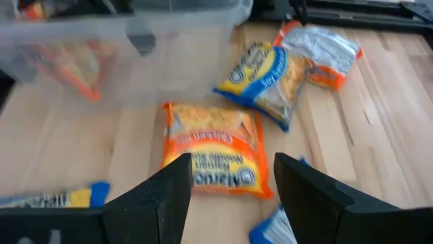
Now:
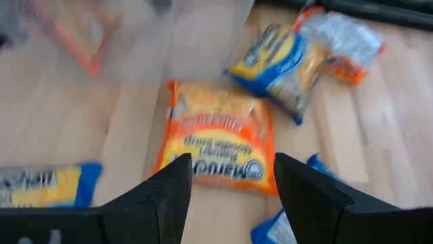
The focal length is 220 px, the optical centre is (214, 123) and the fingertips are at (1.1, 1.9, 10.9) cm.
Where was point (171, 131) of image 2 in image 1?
[168, 148]
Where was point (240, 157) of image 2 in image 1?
[233, 166]
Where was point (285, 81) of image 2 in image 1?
[269, 93]
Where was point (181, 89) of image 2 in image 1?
[175, 109]
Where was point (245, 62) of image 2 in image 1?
[232, 78]
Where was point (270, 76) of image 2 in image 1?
[256, 89]
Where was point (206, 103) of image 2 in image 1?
[198, 119]
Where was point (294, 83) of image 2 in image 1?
[278, 95]
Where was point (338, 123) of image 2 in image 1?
[324, 127]
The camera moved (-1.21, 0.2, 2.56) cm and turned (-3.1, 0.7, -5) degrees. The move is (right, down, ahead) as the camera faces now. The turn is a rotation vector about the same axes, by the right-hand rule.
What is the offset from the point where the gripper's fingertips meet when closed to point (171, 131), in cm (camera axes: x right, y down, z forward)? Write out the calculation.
Same point in image 1: (168, 148)
Lens distortion: small
Corrected for the turn = (168, 148) rotated by (3.1, -0.7, 5) degrees = (164, 132)
Parallax in x = 164 - 171 = -7 px, too small to triangulate
Estimated depth ≈ 22.2 cm
Right of the camera = (x - centre x) × depth / focal length = (171 - 214) × 22.2 / 220 = -4.3 cm
Down from the camera = (y - centre y) × depth / focal length = (131 - 123) × 22.2 / 220 = 0.8 cm
From the fingertips = (right, down, depth) - fingertips = (-4.3, 0.8, 22.2) - (1.1, 1.9, 10.9) = (-5.4, -1.1, 11.3) cm
Would closing now pinch that exact spot? no
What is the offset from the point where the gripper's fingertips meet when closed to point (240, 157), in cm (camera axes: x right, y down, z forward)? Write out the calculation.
Same point in image 1: (233, 166)
Lens distortion: small
Corrected for the turn = (233, 166) rotated by (3.1, -0.7, 5) degrees = (227, 155)
Parallax in x = 227 - 240 = -13 px
Pixels from centre = 227 - 214 = 13 px
Depth = (focal length × move right - pixels from centre × move ahead) / parallax = (220 × (-1.21) - 13 × 2.56) / (-13) = (-266.2 - 33.28) / (-13) = -299.48 / (-13) = 23.0 cm
Right of the camera = (x - centre x) × depth / focal length = (240 - 214) × 23.0 / 220 = 2.7 cm
Down from the camera = (y - centre y) × depth / focal length = (157 - 123) × 23.0 / 220 = 3.6 cm
From the fingertips = (right, down, depth) - fingertips = (2.7, 3.6, 23.0) - (1.1, 1.9, 10.9) = (1.6, 1.7, 12.1) cm
Would closing now pinch that exact spot? no
